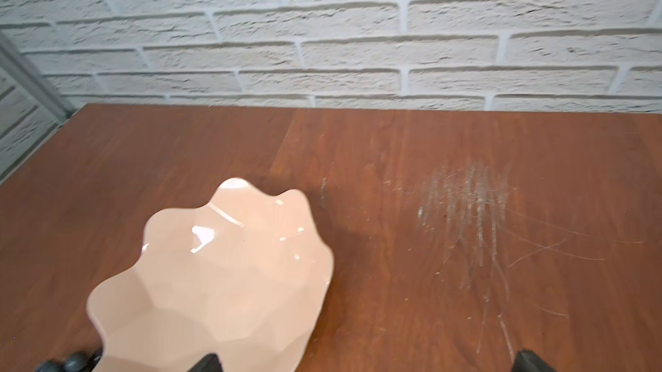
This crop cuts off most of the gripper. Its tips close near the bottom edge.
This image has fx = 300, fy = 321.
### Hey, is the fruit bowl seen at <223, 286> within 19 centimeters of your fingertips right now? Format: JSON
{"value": false}

